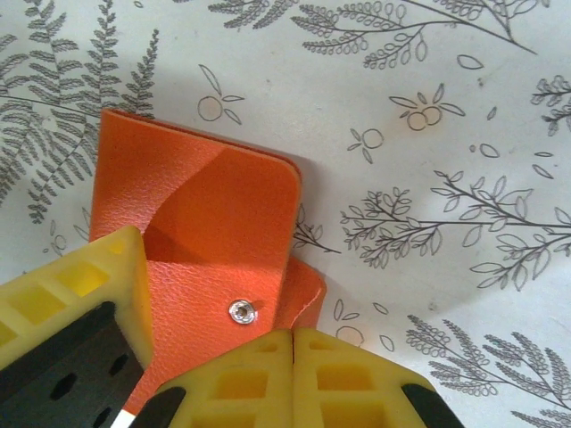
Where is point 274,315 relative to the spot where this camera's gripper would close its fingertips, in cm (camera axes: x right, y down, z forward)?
(-0.6, -0.3, 1.9)

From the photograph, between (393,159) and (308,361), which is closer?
(308,361)

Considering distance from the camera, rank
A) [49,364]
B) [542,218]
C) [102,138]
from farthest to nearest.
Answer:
[102,138] > [542,218] > [49,364]

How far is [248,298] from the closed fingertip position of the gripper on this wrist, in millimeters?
25

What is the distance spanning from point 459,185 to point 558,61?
37 millimetres

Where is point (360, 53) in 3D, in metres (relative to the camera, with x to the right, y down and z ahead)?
(0.020, -0.045, 0.096)

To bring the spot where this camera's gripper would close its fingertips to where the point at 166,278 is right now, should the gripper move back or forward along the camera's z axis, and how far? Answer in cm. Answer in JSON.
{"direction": "forward", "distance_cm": 2.6}

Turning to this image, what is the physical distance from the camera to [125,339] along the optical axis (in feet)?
0.286

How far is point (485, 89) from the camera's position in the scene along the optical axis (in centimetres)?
9.0

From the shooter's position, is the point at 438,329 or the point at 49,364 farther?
the point at 438,329

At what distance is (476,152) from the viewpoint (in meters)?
0.093

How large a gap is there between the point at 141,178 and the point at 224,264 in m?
0.039

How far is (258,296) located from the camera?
0.112 metres

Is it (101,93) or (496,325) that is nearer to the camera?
(496,325)

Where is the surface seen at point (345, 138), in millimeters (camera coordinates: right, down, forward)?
(17, -22, 102)

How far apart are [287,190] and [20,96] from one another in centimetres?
11.4

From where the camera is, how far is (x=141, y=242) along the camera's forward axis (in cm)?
10.9

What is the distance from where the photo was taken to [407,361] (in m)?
0.111

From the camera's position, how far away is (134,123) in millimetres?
109

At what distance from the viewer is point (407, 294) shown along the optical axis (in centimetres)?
10.7

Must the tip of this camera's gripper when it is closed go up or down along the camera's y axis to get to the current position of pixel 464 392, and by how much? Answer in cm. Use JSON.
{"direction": "down", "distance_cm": 2.0}

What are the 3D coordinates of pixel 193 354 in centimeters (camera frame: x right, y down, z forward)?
(-3.4, 5.0, 12.4)

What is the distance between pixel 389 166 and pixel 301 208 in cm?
3.0

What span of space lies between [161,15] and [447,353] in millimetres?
139

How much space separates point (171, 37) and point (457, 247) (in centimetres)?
10.9

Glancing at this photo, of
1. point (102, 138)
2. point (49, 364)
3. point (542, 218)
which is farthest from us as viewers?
point (102, 138)

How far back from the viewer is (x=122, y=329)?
8.4 centimetres
